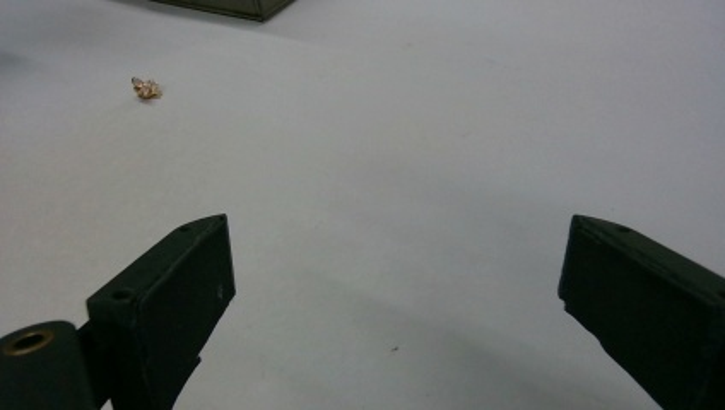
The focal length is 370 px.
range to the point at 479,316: 13.4 cm
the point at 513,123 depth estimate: 19.9 cm
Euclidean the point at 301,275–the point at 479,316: 7.0 cm
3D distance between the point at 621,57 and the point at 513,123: 10.0 cm
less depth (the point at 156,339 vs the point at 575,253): the point at 156,339
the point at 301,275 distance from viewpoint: 15.0 cm
